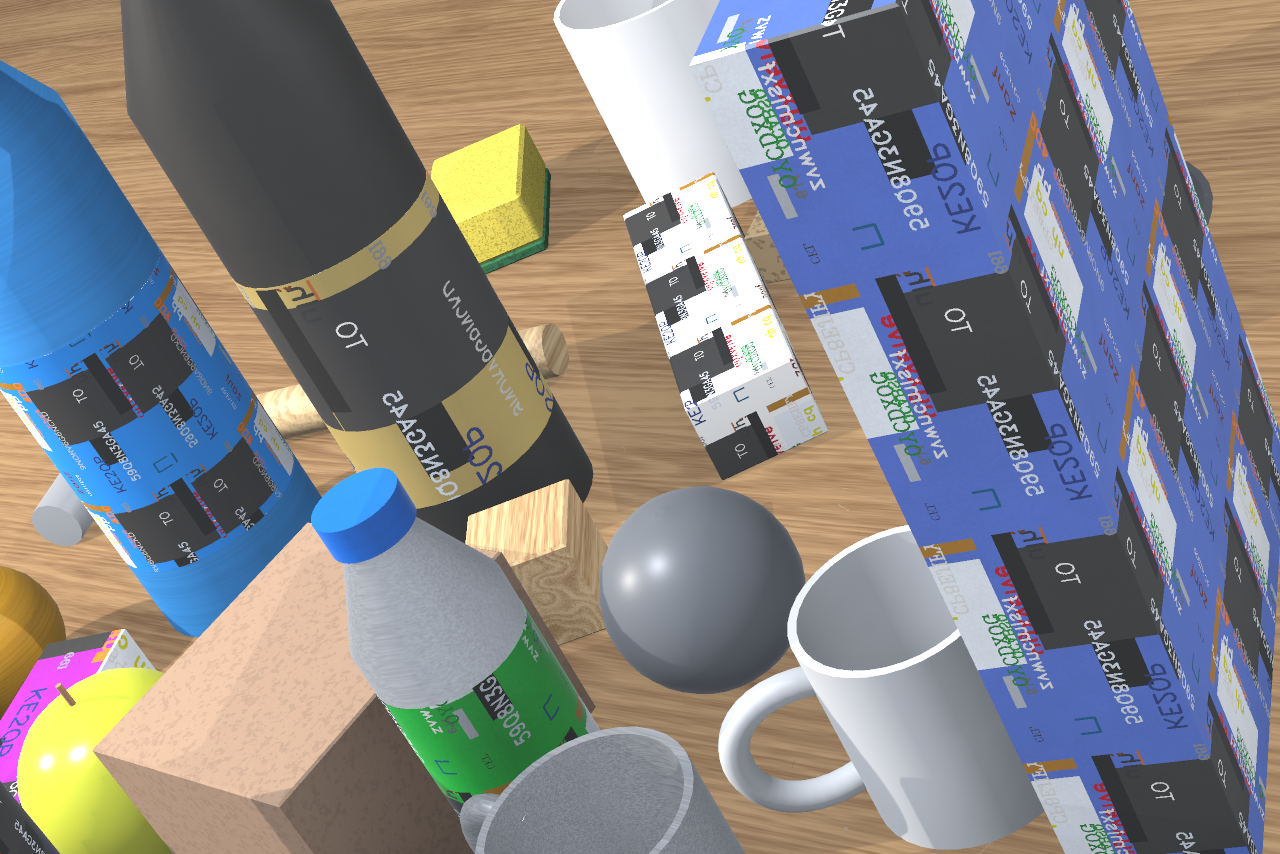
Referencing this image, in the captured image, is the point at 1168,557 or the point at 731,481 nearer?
the point at 1168,557

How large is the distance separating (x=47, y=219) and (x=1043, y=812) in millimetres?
453

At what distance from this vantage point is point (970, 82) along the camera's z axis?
50.9cm

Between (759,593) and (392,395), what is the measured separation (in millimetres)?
196

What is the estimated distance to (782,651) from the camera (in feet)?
2.506

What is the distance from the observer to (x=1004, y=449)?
1.782 ft

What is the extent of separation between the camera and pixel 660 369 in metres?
0.987

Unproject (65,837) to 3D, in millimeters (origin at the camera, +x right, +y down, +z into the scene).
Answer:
(-213, 152, 813)

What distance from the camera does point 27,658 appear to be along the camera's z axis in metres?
0.961

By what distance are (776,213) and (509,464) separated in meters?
0.394

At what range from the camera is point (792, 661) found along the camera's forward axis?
0.784m

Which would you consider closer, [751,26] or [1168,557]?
[751,26]

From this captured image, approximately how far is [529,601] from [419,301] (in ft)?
0.458

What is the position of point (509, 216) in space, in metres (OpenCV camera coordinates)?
(-0.067, -0.107, 1.121)

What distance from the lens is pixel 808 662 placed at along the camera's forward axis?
0.657 m

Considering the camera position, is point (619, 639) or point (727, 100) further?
point (619, 639)

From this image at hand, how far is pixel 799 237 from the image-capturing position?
1.701 ft
